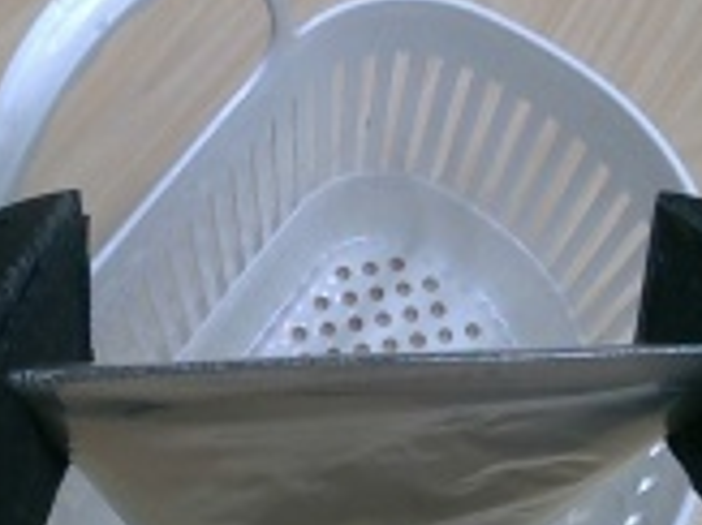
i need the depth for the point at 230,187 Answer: I'd say 21.5 cm.
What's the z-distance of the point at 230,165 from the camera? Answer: 20.9 cm, roughly.
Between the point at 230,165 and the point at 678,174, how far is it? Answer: Looks like 9.5 cm.
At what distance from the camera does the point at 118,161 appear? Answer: Approximately 30.6 cm.
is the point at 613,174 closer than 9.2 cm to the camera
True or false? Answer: false
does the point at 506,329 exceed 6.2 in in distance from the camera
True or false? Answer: true
